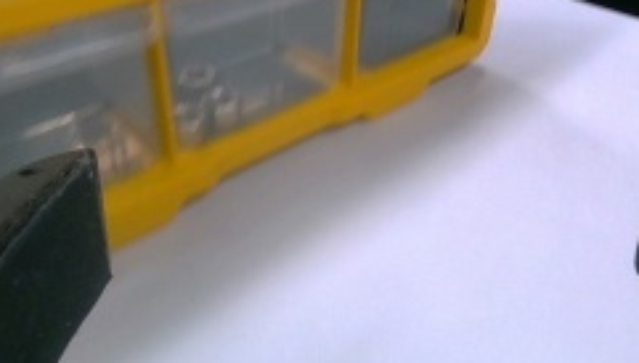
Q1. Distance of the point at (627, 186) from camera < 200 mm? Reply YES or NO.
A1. NO

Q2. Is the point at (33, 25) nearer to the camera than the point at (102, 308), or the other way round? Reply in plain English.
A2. Looks like the point at (33, 25).

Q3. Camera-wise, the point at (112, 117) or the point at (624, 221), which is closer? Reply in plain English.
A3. Going with the point at (112, 117).

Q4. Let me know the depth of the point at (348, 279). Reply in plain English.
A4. Approximately 255 mm.

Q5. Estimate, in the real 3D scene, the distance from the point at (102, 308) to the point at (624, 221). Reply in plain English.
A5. roughly 250 mm

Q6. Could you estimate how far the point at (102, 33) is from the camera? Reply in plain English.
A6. The camera is 213 mm from the point at (102, 33).

